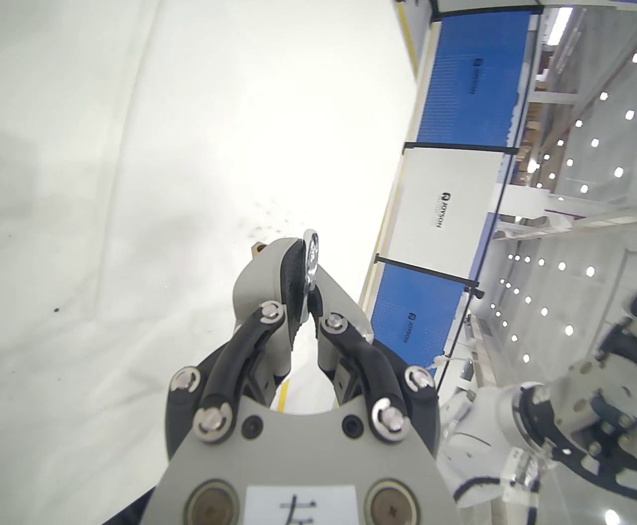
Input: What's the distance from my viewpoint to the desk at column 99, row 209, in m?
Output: 0.120 m
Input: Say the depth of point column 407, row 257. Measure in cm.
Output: 300.0 cm
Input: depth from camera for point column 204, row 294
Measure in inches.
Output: 7.8 in
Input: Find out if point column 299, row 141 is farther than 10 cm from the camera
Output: yes
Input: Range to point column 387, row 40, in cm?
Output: 31.9 cm
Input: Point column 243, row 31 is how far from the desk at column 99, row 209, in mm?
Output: 147 mm
